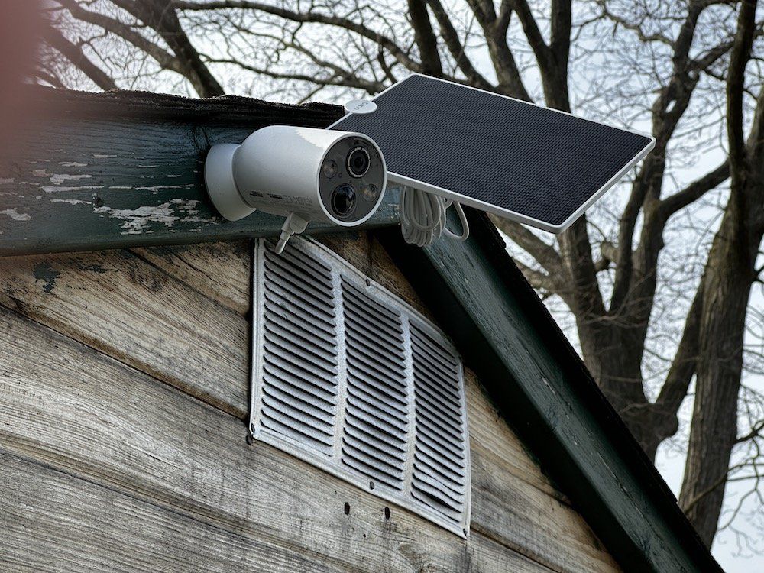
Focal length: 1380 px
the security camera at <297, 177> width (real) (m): 0.079
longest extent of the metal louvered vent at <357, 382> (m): 0.277
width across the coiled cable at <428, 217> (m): 0.053
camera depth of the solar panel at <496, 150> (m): 0.979
